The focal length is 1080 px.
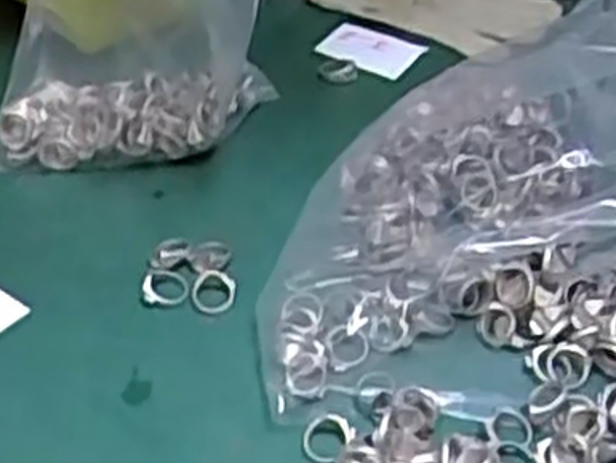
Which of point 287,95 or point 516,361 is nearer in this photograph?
point 516,361

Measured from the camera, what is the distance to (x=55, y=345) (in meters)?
0.61

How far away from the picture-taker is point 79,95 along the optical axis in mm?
769

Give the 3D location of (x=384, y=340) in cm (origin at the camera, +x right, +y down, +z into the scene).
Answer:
(4.3, 6.0, 59.7)

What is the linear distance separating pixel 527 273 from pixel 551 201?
0.283 feet

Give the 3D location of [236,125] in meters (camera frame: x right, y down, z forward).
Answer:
(-0.051, -0.075, 0.777)

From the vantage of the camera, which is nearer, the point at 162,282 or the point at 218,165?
the point at 162,282

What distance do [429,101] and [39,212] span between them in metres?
0.26

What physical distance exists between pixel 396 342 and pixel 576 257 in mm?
123

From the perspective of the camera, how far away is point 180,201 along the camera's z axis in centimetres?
70.8

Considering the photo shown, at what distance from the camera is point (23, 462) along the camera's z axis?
547mm

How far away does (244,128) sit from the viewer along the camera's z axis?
781mm

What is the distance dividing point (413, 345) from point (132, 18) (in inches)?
12.24

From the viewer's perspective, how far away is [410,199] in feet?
2.20

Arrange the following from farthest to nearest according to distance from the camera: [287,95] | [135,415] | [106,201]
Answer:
[287,95] → [106,201] → [135,415]

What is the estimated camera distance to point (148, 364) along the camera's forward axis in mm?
592

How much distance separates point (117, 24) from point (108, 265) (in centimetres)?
18.7

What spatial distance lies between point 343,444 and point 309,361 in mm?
58

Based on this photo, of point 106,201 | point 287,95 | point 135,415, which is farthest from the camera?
point 287,95

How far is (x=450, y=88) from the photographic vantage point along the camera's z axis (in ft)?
2.34

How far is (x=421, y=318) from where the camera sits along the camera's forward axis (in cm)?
60.5

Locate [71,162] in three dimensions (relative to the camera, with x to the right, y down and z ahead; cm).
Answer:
(-15.9, -4.6, 73.2)

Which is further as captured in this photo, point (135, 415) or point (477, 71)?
point (477, 71)
